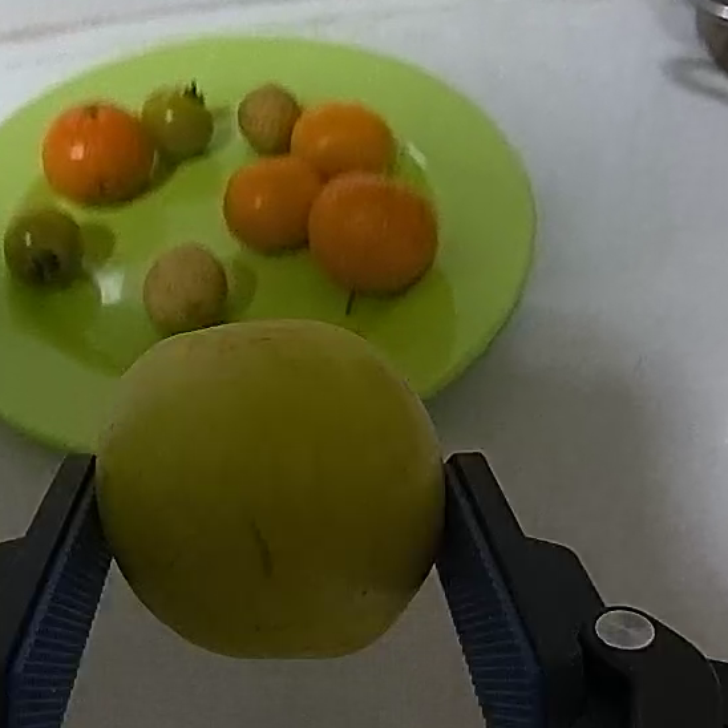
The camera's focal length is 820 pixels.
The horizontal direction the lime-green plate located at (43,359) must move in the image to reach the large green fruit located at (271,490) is right.
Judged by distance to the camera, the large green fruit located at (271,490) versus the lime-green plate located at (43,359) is closer.
